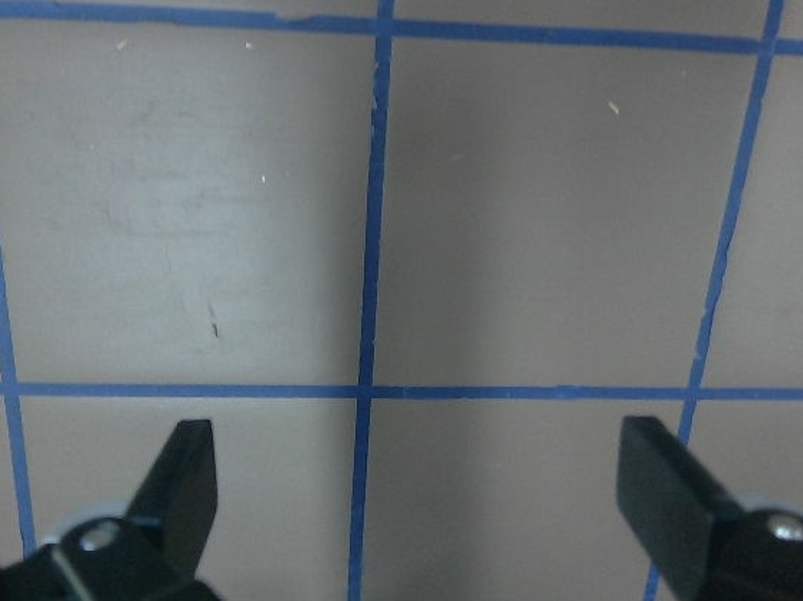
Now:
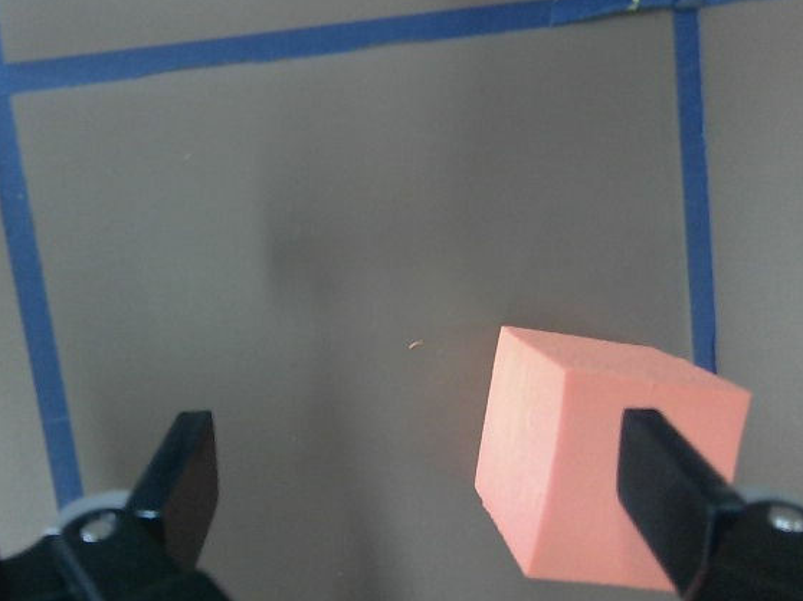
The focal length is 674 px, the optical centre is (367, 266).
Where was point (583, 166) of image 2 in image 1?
out of view
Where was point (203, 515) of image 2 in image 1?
on the gripper
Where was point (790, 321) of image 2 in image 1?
out of view
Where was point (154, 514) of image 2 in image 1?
on the gripper
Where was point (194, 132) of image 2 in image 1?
out of view
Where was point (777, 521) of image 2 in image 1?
on the gripper
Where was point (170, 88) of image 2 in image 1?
out of view
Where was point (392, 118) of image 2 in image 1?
out of view
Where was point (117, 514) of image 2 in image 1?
on the gripper
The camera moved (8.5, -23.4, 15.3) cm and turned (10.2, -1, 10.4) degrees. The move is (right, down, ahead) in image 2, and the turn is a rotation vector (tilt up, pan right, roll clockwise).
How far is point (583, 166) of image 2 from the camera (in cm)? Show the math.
Match in image 1: out of view, so can't triangulate
Depth ≈ 25.6 cm
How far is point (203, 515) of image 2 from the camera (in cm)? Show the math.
Match in image 1: it moves with the camera, so can't triangulate
Depth ≈ 13.6 cm
